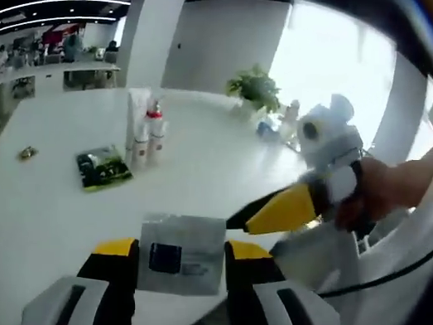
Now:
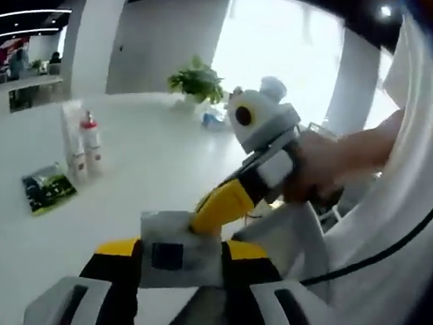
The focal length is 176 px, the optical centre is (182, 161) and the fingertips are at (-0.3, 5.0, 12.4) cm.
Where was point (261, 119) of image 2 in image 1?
[327, 136]
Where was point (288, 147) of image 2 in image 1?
[354, 166]
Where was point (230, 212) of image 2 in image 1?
[292, 220]
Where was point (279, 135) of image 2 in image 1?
[344, 154]
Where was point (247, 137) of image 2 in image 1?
[312, 151]
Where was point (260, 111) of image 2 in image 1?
[327, 128]
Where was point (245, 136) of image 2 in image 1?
[309, 150]
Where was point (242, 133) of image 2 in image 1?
[307, 147]
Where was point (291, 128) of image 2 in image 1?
[354, 149]
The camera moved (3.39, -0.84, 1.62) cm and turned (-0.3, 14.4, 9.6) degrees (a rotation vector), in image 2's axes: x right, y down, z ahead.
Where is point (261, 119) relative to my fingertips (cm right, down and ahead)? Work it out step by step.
Match in image 1: (327, 136)
Lens distortion: too large to triangulate
Depth by eye: about 17.1 cm
Right of the camera: about 8.4 cm
Down from the camera: about -4.5 cm
Offset = (right, down, depth) - fingertips = (8.4, -4.5, 17.1) - (-0.3, 5.0, 12.4) = (8.7, -9.5, 4.7) cm
Between the fingers? no
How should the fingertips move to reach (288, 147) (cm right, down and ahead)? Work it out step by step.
Match in image 1: (354, 166)
Lens distortion: too large to triangulate
Depth by eye: about 13.4 cm
Right of the camera: about 9.3 cm
Down from the camera: about -1.2 cm
Offset = (right, down, depth) - fingertips = (9.3, -1.2, 13.4) - (-0.3, 5.0, 12.4) = (9.6, -6.2, 1.0) cm
Between the fingers? no
